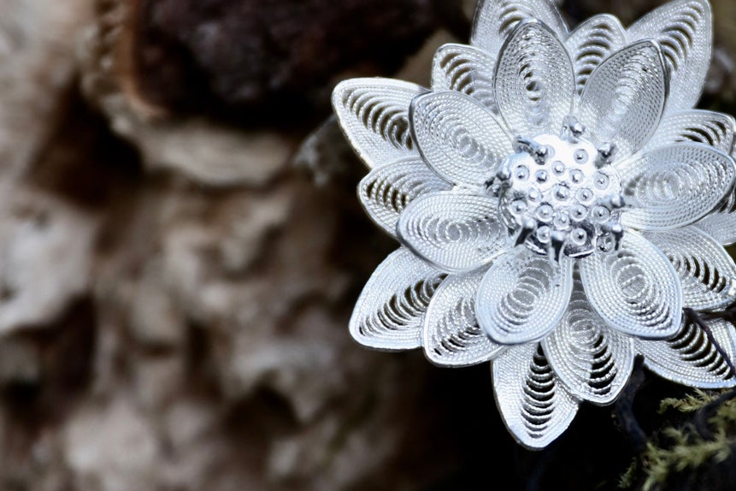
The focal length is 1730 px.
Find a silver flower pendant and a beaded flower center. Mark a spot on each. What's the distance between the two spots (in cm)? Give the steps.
Silver flower pendant: at (558, 194), depth ≈ 13.8 cm
Beaded flower center: at (559, 196), depth ≈ 13.8 cm
Gap in the image plane ≈ 0.0 cm
Depth gap = 13.8 − 13.8 = 0.0 cm
Straight-line distance = √(gap in the image plane² + depth gap²) = √(0.0² + 0.0²) = 0.0 cm
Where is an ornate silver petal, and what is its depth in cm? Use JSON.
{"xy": [680, 45], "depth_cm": 14.4}
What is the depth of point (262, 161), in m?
0.157
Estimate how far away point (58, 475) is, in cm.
16.2
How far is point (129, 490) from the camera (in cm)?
16.1
